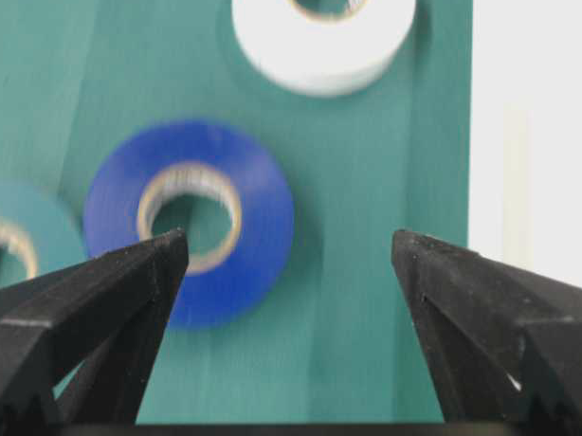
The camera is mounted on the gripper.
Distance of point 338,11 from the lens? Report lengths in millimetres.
About 273 millimetres
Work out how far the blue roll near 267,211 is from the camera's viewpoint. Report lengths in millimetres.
About 224 millimetres
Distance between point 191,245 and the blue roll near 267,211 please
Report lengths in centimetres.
About 4 centimetres
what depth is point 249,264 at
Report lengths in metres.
About 0.22 metres
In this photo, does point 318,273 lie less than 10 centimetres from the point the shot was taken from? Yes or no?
No
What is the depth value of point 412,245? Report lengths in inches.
About 5 inches
